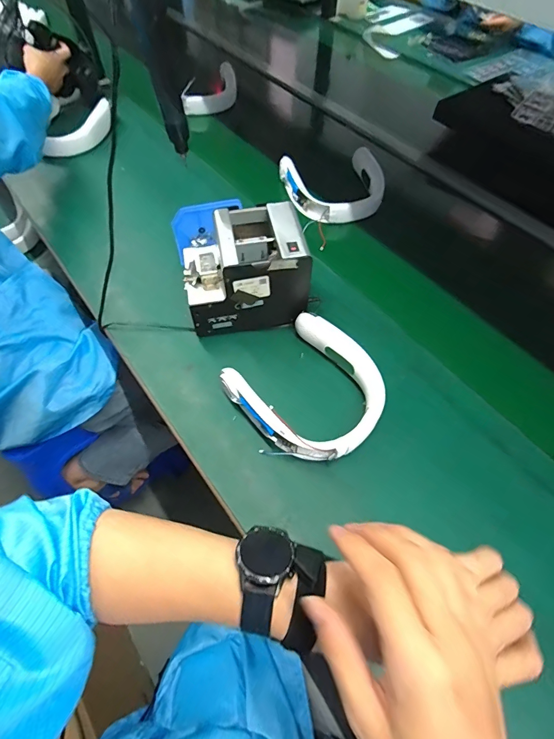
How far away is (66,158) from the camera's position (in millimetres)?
934

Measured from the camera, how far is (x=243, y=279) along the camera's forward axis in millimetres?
552

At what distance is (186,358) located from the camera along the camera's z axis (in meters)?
0.60

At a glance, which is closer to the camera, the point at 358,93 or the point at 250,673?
the point at 250,673

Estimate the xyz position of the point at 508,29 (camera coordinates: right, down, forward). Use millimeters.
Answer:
(850, -1246, 1428)

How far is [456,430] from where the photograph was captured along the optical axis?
0.61 meters

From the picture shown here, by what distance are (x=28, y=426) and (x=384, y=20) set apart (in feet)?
6.40

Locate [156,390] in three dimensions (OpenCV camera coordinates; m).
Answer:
(-0.178, 0.031, 0.578)

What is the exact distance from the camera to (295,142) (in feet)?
6.61

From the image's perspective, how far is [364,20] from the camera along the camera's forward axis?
159.1 centimetres

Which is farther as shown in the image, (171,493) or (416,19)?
(416,19)

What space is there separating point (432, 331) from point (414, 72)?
1.30 m

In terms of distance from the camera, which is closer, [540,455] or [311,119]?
[540,455]

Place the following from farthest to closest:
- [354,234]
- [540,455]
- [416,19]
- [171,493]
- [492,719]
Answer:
[416,19] → [171,493] → [354,234] → [540,455] → [492,719]

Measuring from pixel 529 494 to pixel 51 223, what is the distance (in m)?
1.11

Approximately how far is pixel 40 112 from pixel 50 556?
884 millimetres

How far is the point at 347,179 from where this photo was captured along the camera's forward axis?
202.5 cm

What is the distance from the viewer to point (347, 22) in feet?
5.21

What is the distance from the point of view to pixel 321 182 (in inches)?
81.37

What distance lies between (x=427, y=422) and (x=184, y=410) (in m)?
0.38

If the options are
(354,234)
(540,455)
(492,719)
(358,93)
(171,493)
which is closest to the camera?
(492,719)

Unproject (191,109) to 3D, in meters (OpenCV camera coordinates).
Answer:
(-0.238, -0.723, 1.082)

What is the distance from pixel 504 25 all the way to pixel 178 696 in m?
2.13
